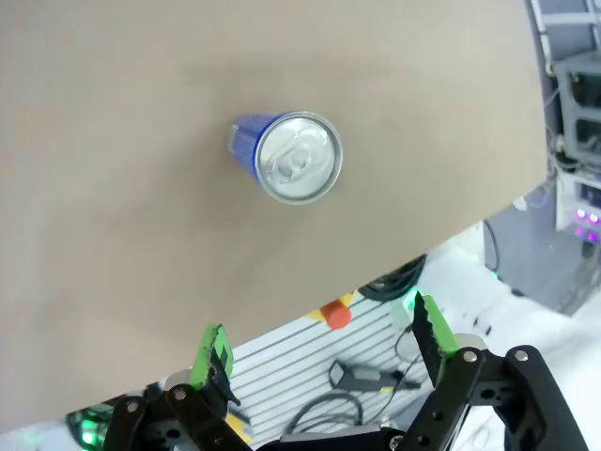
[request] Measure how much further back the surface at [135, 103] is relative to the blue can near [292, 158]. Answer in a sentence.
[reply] The difference in camera distance, the surface at [135, 103] minus the blue can near [292, 158], is 7.3 cm.
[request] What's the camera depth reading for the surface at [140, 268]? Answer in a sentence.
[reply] Looking through the camera, the surface at [140, 268] is about 30.6 cm away.
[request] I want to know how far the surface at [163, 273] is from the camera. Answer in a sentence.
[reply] The distance from the camera to the surface at [163, 273] is 31.6 cm.
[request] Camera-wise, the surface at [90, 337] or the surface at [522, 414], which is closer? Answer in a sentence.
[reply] In this photo, of the surface at [90, 337] and the surface at [522, 414], the one closer to the camera is the surface at [522, 414].
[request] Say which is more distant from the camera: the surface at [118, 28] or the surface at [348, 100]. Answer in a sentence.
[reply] Comparing the surface at [118, 28] with the surface at [348, 100], the object at greater depth is the surface at [348, 100].
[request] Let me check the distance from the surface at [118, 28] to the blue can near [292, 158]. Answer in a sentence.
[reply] A string stretched from the surface at [118, 28] to the blue can near [292, 158] would measure 20.8 cm.
